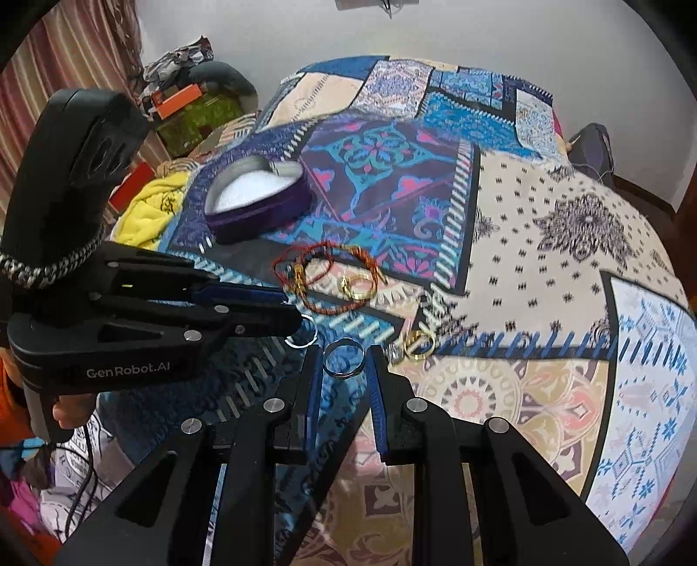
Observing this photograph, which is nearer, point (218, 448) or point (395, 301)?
point (218, 448)

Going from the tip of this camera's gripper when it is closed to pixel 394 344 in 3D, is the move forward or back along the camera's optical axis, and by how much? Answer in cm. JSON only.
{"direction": "forward", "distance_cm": 3.0}

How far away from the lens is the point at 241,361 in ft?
0.507

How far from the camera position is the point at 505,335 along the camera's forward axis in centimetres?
12.4

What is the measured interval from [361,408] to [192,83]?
1.819m

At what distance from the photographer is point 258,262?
0.210m

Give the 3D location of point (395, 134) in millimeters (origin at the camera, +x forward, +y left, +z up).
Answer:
(266, -63, 175)

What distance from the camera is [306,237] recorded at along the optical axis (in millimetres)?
220

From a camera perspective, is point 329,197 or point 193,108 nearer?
point 329,197

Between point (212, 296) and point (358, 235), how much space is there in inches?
4.91

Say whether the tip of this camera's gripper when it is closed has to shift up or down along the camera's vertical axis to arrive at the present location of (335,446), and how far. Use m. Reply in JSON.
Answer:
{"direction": "down", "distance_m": 0.041}

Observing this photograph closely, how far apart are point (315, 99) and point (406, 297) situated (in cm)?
61.1

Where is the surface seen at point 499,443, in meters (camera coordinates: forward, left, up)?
(0.055, -0.044, -0.043)

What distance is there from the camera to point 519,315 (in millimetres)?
127

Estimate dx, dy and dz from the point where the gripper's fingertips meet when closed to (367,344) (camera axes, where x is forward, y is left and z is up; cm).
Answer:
(3.1, -1.6, 0.2)

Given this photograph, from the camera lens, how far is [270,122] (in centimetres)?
51.9

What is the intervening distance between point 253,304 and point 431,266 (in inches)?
4.94

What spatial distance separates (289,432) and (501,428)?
0.207 feet

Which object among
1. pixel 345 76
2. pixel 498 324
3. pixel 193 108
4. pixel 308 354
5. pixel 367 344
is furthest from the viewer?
pixel 193 108

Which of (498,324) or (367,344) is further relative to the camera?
(367,344)

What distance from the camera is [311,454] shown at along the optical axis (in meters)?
0.068

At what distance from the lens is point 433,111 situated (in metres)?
0.471

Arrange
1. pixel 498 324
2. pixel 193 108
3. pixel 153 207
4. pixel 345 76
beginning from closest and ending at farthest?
pixel 498 324 < pixel 153 207 < pixel 345 76 < pixel 193 108

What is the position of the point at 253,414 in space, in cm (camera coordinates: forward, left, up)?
(7.2, 2.6, -3.8)

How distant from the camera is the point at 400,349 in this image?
15.6 centimetres

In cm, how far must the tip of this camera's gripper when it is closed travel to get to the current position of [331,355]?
3.0

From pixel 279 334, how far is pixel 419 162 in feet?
0.675
